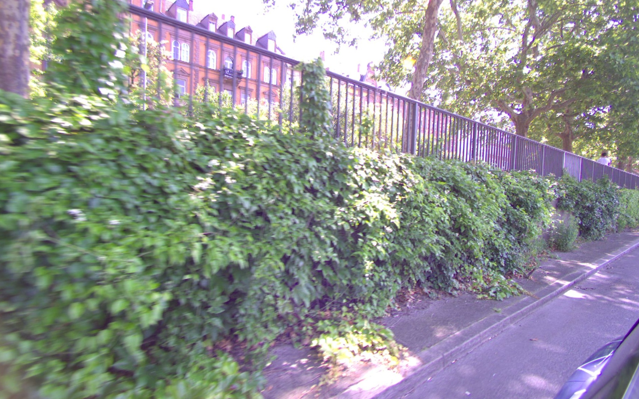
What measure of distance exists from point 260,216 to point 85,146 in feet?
4.29

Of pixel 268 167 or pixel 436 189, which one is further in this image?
pixel 436 189

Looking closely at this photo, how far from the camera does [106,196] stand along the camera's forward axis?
1.76 metres

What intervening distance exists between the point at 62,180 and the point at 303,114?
2372mm

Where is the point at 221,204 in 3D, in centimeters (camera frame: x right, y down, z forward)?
(-68, 3, 241)

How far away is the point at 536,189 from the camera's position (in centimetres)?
717

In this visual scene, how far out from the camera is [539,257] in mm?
7378

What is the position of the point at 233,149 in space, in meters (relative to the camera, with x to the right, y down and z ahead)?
(-0.69, -0.38, 2.75)

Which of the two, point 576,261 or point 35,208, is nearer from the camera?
point 35,208

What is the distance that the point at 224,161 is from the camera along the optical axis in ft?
8.76

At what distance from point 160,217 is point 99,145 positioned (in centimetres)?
51

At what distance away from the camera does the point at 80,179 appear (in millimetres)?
1710

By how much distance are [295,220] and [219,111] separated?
1115 millimetres

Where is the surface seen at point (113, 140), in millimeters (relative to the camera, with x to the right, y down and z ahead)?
(-1166, -320, 1925)

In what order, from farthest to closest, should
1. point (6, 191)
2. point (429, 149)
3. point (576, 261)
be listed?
point (576, 261) > point (429, 149) > point (6, 191)

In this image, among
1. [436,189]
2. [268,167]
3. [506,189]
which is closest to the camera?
[268,167]

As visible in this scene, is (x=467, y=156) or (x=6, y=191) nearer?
(x=6, y=191)

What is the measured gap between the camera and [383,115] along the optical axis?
4.41 meters

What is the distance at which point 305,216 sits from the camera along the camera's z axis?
3.18m

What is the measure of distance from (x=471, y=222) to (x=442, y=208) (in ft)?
1.90

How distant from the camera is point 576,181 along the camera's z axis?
966 cm

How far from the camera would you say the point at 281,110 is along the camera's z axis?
10.3 feet

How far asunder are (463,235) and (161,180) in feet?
14.1
